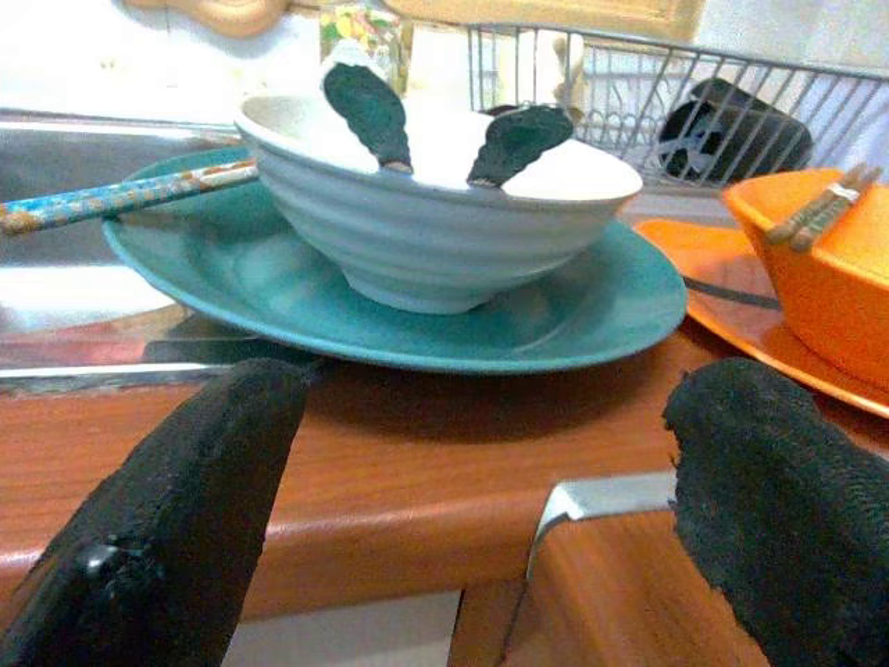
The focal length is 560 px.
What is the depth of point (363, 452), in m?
0.17
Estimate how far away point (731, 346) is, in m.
0.25
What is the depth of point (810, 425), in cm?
7.2
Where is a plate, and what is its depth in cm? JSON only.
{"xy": [220, 250], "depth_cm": 22.7}
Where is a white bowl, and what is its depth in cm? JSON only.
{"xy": [424, 242], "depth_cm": 17.2}
